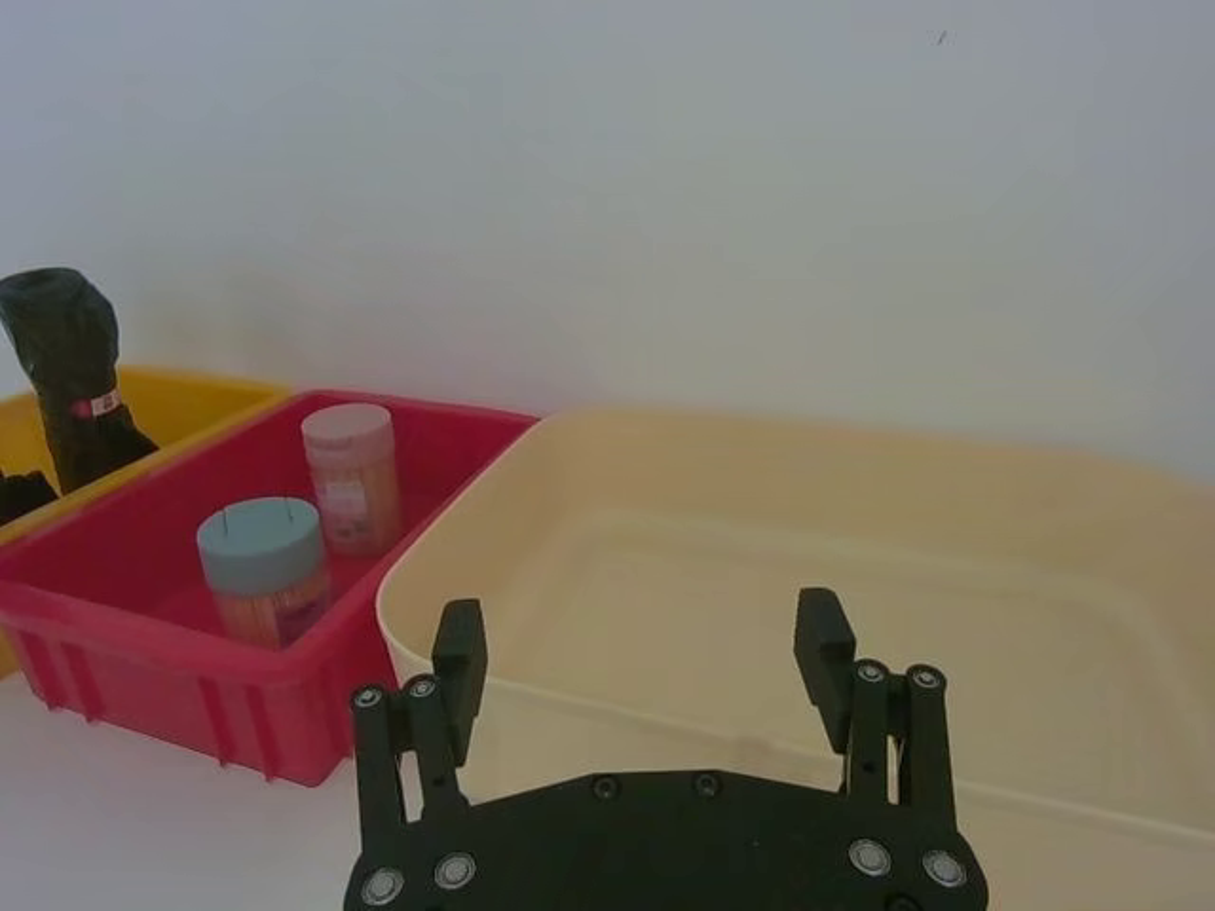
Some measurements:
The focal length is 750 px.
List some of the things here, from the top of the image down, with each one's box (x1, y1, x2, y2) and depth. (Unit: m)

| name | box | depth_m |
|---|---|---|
| black plastic bag | [0, 268, 156, 493] | 0.400 |
| yellow plastic bin | [0, 368, 287, 678] | 0.533 |
| red plastic bin | [0, 391, 535, 786] | 0.289 |
| jar with pink lid | [302, 402, 402, 556] | 0.410 |
| beige plastic bin | [380, 410, 1215, 911] | 0.431 |
| jar with blue lid | [197, 497, 330, 649] | 0.305 |

